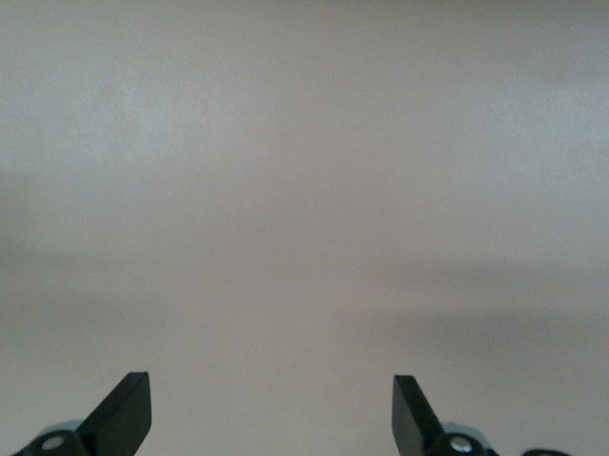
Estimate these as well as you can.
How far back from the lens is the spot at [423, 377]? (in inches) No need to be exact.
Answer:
23 in.
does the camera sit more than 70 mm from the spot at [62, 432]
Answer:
Yes.
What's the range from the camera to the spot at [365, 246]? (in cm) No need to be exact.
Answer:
56 cm.
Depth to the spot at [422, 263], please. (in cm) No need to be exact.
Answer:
56 cm.
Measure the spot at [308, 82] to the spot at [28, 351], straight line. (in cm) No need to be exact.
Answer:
55 cm.
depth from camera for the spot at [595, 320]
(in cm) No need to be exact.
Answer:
56 cm.
